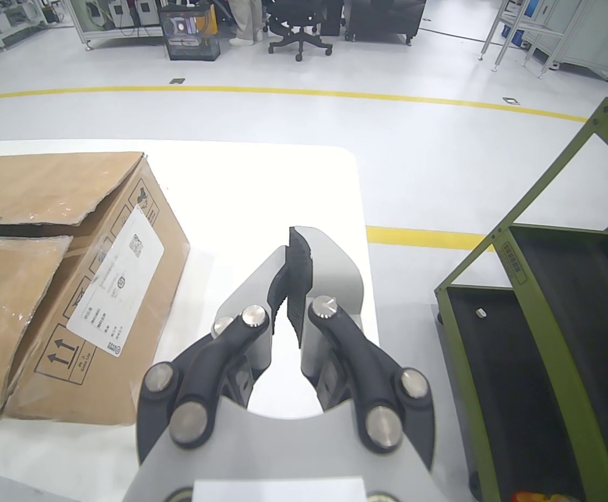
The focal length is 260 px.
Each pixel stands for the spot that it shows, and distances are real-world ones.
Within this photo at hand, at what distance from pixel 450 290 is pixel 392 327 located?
0.790 feet

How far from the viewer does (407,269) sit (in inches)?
43.86

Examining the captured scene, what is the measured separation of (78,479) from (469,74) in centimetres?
327.3

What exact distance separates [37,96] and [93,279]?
3062 mm

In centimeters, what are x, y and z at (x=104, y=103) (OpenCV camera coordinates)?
(-155.9, -114.9, 184.0)

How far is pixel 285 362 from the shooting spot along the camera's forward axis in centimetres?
29.9

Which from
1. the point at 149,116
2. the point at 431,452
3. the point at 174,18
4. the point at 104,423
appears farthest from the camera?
the point at 174,18

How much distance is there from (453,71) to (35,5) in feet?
17.85

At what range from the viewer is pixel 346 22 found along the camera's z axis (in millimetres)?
2765

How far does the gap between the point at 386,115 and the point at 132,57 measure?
8.339ft

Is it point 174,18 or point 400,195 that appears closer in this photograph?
point 400,195

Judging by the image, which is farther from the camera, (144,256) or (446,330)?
(446,330)

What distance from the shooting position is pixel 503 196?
1.40 meters

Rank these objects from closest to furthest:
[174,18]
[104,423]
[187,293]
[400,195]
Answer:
[104,423]
[187,293]
[400,195]
[174,18]

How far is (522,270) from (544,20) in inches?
138.11

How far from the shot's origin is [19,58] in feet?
8.18

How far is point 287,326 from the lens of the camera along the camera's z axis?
1.057 feet

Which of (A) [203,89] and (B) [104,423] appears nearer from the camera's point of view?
(B) [104,423]

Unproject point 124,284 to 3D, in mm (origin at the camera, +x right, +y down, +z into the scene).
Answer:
(-169, 32, 229)

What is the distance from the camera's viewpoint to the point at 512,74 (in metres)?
2.39

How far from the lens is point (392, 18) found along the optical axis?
248.6 centimetres

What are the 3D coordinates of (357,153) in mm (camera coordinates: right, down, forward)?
(308, -584, 1560)

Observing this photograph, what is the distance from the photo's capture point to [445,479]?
2.310ft
